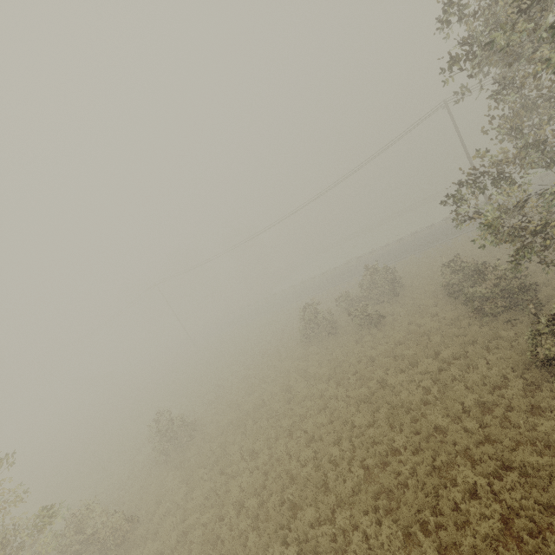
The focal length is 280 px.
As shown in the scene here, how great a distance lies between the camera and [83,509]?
41.2ft

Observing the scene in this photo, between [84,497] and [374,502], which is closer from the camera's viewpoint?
[374,502]

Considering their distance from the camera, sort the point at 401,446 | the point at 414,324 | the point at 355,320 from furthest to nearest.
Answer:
the point at 355,320, the point at 414,324, the point at 401,446

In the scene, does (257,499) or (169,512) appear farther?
(169,512)

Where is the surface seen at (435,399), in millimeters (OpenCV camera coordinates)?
(6813, 5245, 11945)

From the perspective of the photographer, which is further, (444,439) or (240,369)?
(240,369)

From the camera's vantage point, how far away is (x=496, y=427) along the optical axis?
931 cm

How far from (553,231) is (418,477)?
8.60 metres

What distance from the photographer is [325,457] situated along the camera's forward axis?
11688 millimetres

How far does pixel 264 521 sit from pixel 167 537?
15.6 ft

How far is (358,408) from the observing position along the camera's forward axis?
13820mm

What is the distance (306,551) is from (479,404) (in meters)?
8.09

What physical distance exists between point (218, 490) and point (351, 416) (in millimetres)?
7329

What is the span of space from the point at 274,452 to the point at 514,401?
10.3 meters

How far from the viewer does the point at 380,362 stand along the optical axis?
622 inches

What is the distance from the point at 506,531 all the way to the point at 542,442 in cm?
283

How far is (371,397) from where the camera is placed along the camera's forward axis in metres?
14.0

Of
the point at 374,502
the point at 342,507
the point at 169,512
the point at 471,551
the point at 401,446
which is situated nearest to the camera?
the point at 471,551

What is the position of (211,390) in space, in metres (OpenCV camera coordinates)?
(-5.92, 10.11, 24.78)

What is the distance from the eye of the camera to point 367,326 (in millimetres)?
20969
